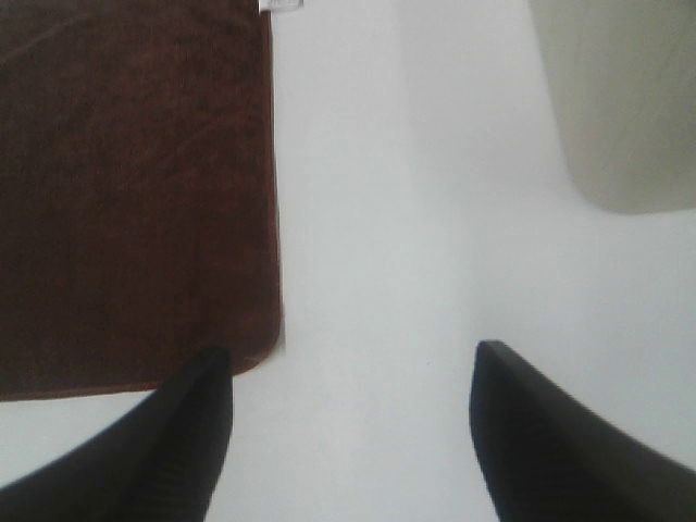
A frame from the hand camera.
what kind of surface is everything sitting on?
A plain white surface
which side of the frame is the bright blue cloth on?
Left side, but it's dark brown, not blue.
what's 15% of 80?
12
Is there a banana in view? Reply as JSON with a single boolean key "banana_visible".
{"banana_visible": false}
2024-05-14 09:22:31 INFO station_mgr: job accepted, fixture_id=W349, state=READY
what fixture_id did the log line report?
The log line reported fixture_id W349.
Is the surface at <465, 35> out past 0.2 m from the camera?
Yes.
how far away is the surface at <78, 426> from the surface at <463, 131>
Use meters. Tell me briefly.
The distance is about 0.292 m.
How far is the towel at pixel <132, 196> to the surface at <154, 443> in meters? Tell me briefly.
Around 0.308 m.
